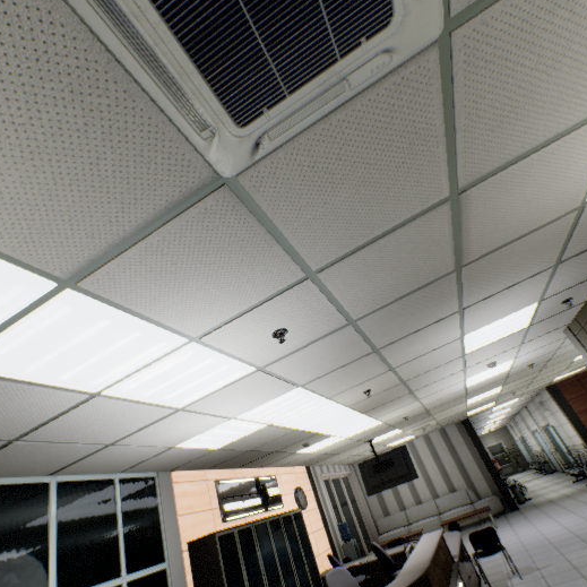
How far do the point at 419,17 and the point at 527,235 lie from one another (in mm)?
2288

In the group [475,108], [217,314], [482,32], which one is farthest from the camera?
[217,314]

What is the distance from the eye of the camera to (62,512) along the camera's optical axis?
407 cm

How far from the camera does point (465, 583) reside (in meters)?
5.03

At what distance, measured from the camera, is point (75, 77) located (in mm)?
1177

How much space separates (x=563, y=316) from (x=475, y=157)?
476 cm

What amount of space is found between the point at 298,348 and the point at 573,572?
599cm

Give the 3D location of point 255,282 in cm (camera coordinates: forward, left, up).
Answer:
(233, 25, 7)

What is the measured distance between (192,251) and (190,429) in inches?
124

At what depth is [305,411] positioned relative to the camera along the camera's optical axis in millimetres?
5334

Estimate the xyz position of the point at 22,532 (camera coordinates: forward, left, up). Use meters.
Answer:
(3.63, 2.85, -2.51)

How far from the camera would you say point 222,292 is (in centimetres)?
231

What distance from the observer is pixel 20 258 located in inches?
64.3

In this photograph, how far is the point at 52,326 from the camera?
2.06 meters

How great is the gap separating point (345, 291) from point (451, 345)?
2.85 m

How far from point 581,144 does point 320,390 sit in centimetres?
358

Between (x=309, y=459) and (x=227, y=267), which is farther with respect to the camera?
(x=309, y=459)

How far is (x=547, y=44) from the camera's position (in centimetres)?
163

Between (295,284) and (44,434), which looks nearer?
(295,284)

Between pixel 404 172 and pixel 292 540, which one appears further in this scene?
pixel 292 540

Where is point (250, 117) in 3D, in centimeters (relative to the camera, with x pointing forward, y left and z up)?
(140, 16, 65)

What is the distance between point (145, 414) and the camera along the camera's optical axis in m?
3.52

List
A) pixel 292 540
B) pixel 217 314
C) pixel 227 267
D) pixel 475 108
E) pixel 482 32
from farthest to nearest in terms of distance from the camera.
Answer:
pixel 292 540
pixel 217 314
pixel 227 267
pixel 475 108
pixel 482 32
